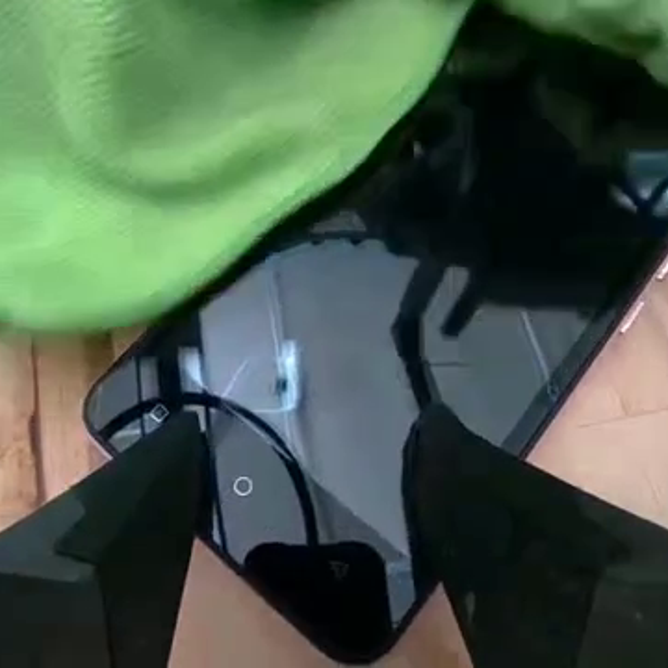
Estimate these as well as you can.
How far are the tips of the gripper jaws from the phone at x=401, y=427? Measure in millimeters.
Approx. 17 mm.
